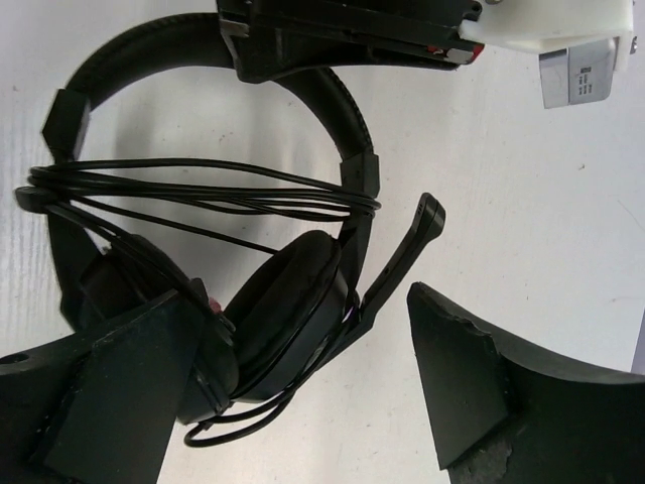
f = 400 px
I'm checking: the mic boom at (403, 262) further than 100 millimeters from the camera?
yes

I'm checking: the spot at (141, 137) further than 200 millimeters from the camera?
yes

I'm checking: the spot at (88, 98) further than 320 millimeters from the camera?
no

I'm checking: the spot at (227, 46) further than 300 millimeters from the camera?
no

I'm checking: the spot at (449, 102) further than 200 millimeters from the camera?
yes

